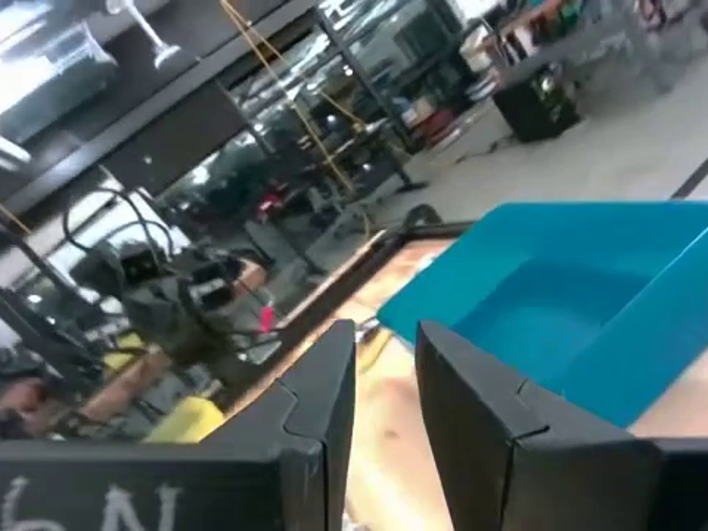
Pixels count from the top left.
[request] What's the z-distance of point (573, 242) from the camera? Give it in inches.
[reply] 17.3 in.
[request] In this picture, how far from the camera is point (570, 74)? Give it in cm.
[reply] 355.7 cm.
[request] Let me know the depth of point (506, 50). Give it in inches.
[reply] 136.0 in.
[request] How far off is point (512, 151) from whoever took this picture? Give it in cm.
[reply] 359.9 cm.
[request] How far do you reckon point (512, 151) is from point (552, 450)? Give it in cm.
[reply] 383.1 cm.
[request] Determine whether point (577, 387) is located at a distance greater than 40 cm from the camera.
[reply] No.
